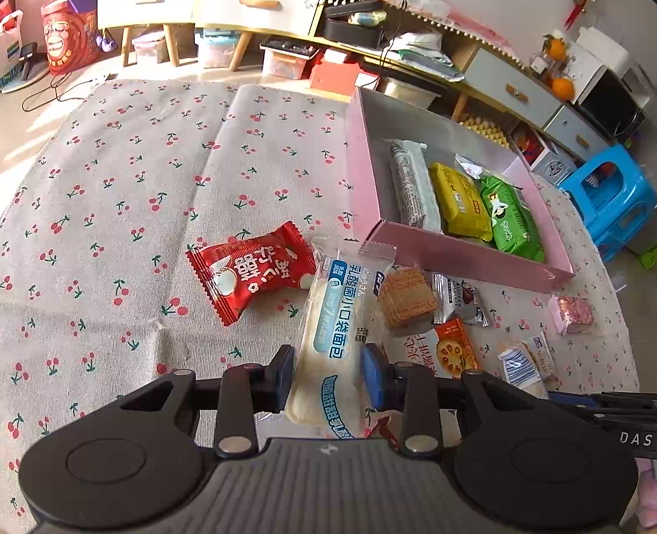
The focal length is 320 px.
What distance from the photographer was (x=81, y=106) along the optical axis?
0.237 metres

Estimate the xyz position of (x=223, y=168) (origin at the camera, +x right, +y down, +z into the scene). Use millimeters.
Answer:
(-86, -82, 241)

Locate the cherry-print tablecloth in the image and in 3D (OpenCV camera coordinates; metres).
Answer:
[117, 181], at (-0.170, -0.071, 0.207)

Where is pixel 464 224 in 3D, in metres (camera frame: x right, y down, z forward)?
(0.125, -0.040, 0.272)

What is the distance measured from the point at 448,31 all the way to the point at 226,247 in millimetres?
1218

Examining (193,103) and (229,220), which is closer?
(229,220)

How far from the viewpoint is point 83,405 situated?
4.97 inches

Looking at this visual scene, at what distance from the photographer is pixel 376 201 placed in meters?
0.205

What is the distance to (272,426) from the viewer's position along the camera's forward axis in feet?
0.515

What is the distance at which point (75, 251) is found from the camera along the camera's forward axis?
6.66 inches

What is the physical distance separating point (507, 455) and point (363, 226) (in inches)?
7.28

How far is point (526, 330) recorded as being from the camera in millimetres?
254

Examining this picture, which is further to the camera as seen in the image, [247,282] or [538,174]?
[538,174]

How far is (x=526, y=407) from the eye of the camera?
70 millimetres

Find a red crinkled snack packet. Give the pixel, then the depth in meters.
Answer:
[249,274], 0.178 meters

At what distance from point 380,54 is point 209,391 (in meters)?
1.050

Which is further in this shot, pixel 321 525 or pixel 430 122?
pixel 430 122

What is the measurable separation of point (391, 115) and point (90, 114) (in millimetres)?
332

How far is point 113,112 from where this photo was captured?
0.794 feet
